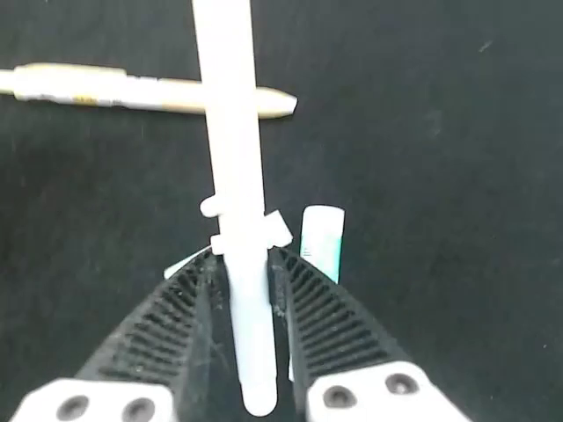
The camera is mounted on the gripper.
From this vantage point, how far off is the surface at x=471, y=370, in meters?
It's about 0.21 meters away.

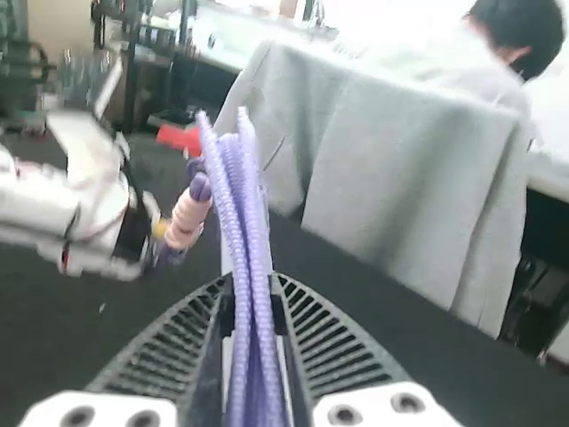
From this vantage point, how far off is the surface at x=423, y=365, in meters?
It's about 0.39 meters away.

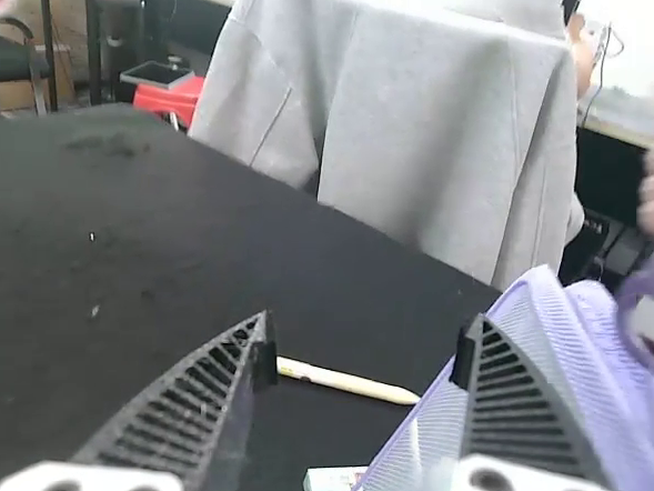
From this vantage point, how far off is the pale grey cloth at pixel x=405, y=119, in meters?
It's about 0.67 meters away.

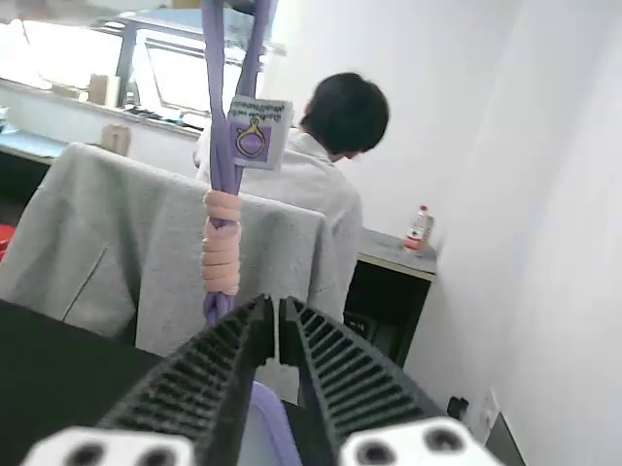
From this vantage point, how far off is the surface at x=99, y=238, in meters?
It's about 0.74 meters away.

